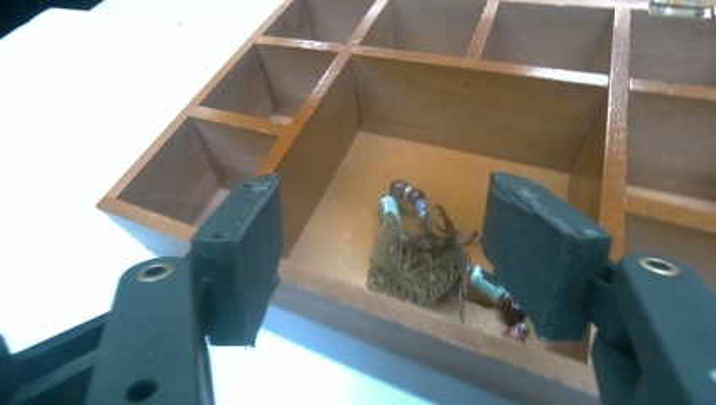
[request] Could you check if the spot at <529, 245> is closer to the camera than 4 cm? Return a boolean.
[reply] false
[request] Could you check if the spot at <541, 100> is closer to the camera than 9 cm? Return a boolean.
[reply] false
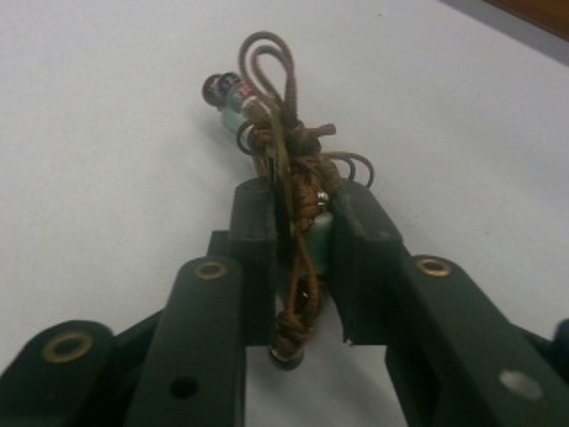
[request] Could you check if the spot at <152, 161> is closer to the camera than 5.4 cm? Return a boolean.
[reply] false
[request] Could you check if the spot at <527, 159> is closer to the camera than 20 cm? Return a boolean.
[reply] true
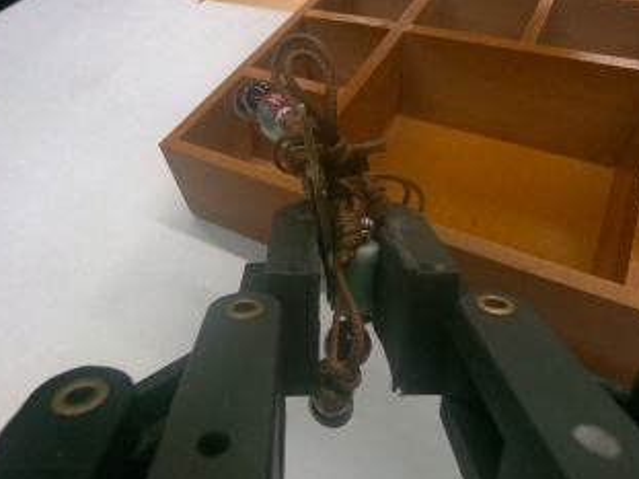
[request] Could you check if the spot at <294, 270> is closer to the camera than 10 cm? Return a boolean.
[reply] true
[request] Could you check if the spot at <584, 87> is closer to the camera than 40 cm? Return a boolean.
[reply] true
